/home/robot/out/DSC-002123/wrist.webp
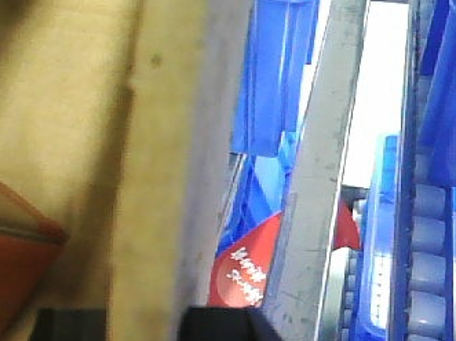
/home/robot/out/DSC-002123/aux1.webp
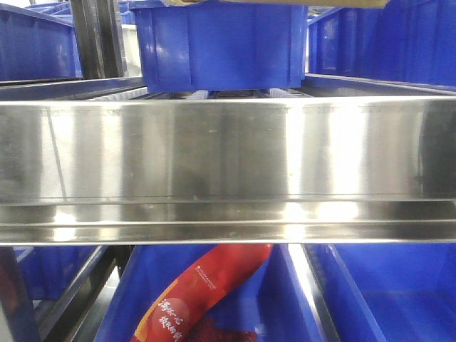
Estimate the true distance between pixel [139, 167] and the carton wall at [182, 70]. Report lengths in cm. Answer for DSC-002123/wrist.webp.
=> 1.1
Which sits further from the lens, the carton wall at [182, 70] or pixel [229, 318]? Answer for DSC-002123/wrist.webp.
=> pixel [229, 318]
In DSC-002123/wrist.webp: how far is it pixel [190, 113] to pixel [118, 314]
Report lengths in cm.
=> 2.1
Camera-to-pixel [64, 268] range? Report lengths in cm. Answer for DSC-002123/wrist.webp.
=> 25.5
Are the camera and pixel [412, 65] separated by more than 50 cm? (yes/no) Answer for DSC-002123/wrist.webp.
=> Yes.
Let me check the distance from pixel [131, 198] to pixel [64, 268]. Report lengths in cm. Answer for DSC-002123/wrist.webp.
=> 19.8
